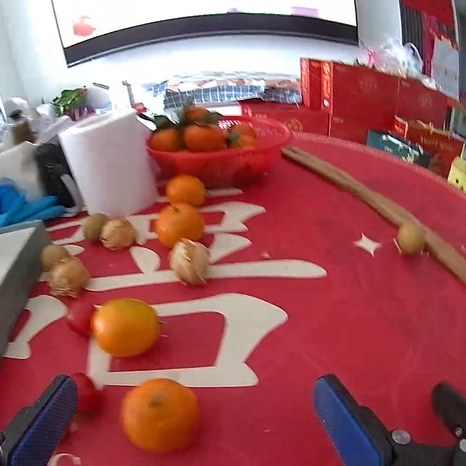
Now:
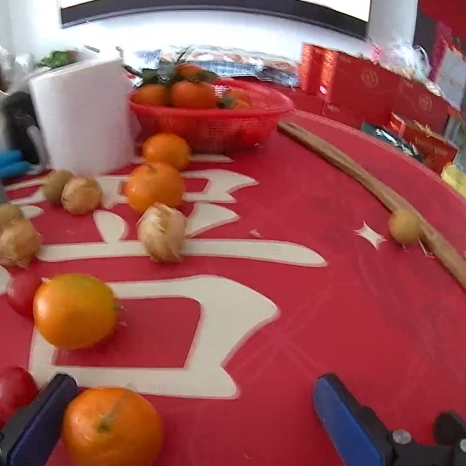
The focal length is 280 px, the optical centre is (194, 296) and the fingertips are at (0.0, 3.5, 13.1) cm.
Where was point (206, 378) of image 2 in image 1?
[232, 372]
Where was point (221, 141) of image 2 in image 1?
[231, 176]
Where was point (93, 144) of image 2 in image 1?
[121, 188]
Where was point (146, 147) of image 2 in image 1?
[168, 189]
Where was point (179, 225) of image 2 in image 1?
[203, 255]
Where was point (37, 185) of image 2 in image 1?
[75, 226]
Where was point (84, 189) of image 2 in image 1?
[119, 229]
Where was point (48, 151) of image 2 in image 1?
[82, 195]
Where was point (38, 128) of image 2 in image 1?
[71, 176]
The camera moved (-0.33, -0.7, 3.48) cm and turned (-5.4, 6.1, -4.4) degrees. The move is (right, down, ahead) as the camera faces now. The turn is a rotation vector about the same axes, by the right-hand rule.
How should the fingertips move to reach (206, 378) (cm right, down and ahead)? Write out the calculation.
In image 1: (232, 372)
Lens distortion: small
Corrected for the turn = (232, 372) rotated by (5.4, -6.1, 4.4) degrees = (197, 345)
Disparity in y = 345 - 378 = -33 px
Pixels from centre = 345 - 296 = 49 px
Depth = (focal length × move down - pixels from centre × move ahead) / disparity = (280 × (-0.7) - 49 × 3.48) / (-33) = (-196 - 170.52) / (-33) = -366.52 / (-33) = 11.1 cm
Right of the camera = (x - centre x) × depth / focal length = (206 - 194) × 11.1 / 280 = 0.5 cm
Down from the camera = (y - centre y) × depth / focal length = (378 - 296) × 11.1 / 280 = 3.3 cm
Offset = (right, down, depth) - fingertips = (0.5, 3.3, 11.1) - (0.0, 3.5, 13.1) = (0.5, -0.2, -2.0) cm
Would the fingertips close on that exact spot? yes
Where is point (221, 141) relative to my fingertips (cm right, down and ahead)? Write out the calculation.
In image 1: (231, 176)
Lens distortion: too large to triangulate
Estimated depth ≈ 21.3 cm
Right of the camera ≈ 2.3 cm
Down from the camera ≈ -13.3 cm
Offset = (right, down, depth) - fingertips = (2.3, -13.3, 21.3) - (0.0, 3.5, 13.1) = (2.3, -16.8, 8.2) cm
Would the fingertips close on that exact spot? no
